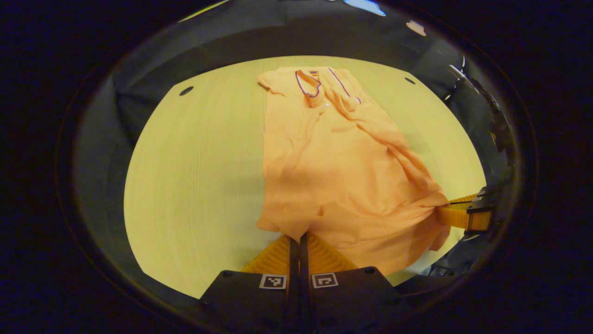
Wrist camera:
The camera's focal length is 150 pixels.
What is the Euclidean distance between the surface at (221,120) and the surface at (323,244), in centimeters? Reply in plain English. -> Measured in 3D, the distance from the surface at (221,120) to the surface at (323,244) is 29.5 centimeters.
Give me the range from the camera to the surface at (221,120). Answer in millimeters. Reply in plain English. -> In this image, the depth of the surface at (221,120) is roughly 258 millimeters.
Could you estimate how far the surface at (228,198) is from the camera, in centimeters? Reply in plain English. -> The surface at (228,198) appears at a camera distance of 18.9 centimeters.
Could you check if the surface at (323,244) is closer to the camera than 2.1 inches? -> no
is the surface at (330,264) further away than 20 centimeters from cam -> no
